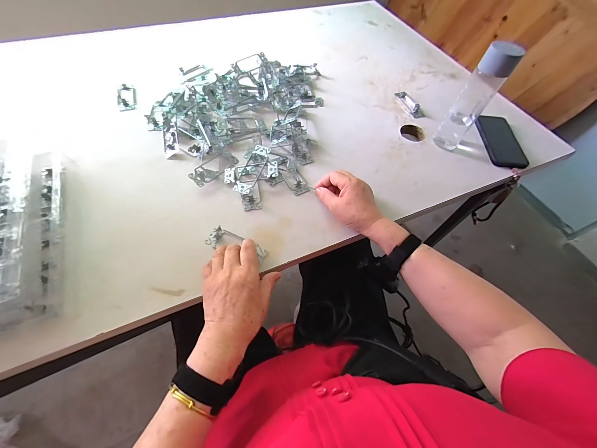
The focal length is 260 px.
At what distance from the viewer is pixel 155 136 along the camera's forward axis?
555 millimetres

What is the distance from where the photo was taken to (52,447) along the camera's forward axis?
0.821m

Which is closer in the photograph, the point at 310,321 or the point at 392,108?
the point at 310,321

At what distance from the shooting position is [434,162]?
1.789ft

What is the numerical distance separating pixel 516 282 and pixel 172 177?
151.7cm

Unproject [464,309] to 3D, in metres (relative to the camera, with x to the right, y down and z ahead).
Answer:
(0.216, 0.111, 0.335)

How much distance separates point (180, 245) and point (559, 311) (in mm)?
1553

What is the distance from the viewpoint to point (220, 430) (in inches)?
13.45

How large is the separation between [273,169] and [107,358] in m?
1.008

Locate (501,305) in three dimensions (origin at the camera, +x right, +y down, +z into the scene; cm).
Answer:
(25.5, 10.3, 32.2)

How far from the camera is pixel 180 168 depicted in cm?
51.5

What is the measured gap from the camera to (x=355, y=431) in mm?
198

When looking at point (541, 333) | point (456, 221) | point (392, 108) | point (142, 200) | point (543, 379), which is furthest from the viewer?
point (456, 221)

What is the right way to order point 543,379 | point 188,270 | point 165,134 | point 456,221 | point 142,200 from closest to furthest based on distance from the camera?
point 543,379, point 188,270, point 142,200, point 165,134, point 456,221

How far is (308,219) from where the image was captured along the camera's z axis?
1.544 ft

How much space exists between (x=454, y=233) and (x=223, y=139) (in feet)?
3.799

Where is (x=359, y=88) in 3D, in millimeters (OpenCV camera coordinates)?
(163, -363, 687)

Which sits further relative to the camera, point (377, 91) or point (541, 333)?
point (377, 91)

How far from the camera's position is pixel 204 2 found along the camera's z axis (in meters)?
1.315

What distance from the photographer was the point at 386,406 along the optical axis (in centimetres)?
21.1

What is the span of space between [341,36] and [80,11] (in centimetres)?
129.0

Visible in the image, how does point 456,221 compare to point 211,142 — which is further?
point 456,221

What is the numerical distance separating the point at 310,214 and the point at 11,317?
44.2 cm
